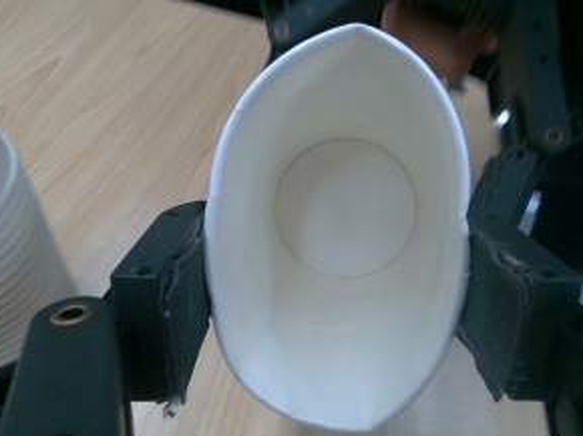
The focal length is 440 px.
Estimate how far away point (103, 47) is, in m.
0.380
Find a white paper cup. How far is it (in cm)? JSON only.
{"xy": [336, 230], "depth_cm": 12.3}
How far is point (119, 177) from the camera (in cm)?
28.9
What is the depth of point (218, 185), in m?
0.095
